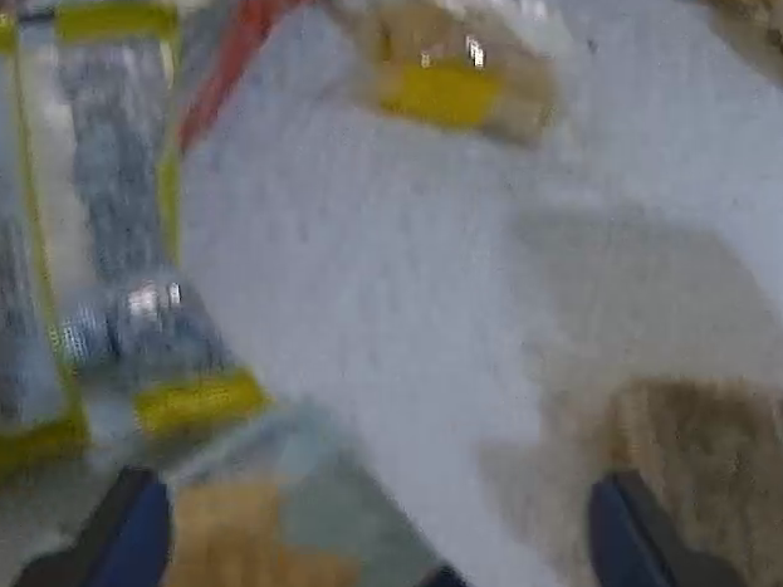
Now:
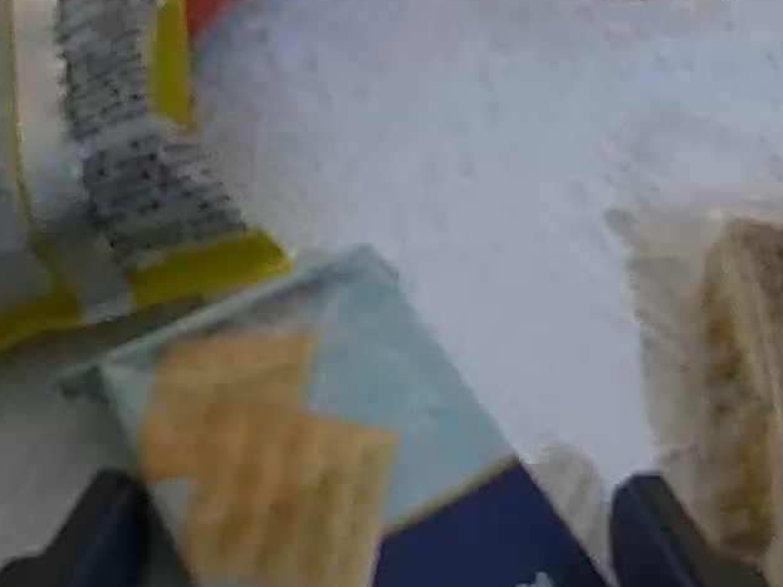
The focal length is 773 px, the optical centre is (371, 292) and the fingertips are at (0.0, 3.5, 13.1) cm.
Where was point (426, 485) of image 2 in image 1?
out of view
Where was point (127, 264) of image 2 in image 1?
[135, 394]
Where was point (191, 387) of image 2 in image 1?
[193, 529]
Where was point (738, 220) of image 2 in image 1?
[626, 371]
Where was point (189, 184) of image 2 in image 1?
[196, 330]
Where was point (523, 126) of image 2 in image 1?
[441, 270]
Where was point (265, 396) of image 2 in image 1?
[253, 535]
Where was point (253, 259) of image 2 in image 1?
[241, 397]
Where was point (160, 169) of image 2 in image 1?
[172, 315]
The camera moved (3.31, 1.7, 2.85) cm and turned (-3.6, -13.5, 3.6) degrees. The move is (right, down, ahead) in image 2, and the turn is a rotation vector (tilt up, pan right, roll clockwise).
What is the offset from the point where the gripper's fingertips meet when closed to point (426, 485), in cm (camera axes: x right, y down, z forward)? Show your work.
Same point in image 1: out of view, so can't triangulate
Estimated depth ~ 10.6 cm
Right of the camera = (x - centre x) * depth / focal length = (426 - 371) * 10.6 / 773 = 0.8 cm
Down from the camera = (y - centre y) * depth / focal length = (485 - 292) * 10.6 / 773 = 2.6 cm
Offset = (right, down, depth) - fingertips = (0.8, 2.6, 10.6) - (0.0, 3.5, 13.1) = (0.8, -0.9, -2.5) cm
Would closing now pinch that exact spot? maybe
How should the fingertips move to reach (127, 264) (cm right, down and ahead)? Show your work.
Same point in image 1: (135, 394)
Lens distortion: small
With the camera's turn undone = (135, 394) rotated by (3.6, 13.5, -3.6) degrees = (330, 350)
Parallax in x = 330 - 127 = 203 px
Pixels from centre = 330 - 371 = -41 px
Depth = (focal length * move right - pixels from centre * move ahead) / parallax = (773 * 3.31 - (-41) * 2.85) / 203 = (2558.63 - (-116.85)) / 203 = 2675.48 / 203 = 13.2 cm
Right of the camera = (x - centre x) * depth / focal length = (127 - 371) * 13.2 / 773 = -4.2 cm
Down from the camera = (y - centre y) * depth / focal length = (264 - 292) * 13.2 / 773 = -0.5 cm
Offset = (right, down, depth) - fingertips = (-4.2, -0.5, 13.2) - (0.0, 3.5, 13.1) = (-4.2, -4.0, 0.1) cm
Would closing now pinch that exact spot? no
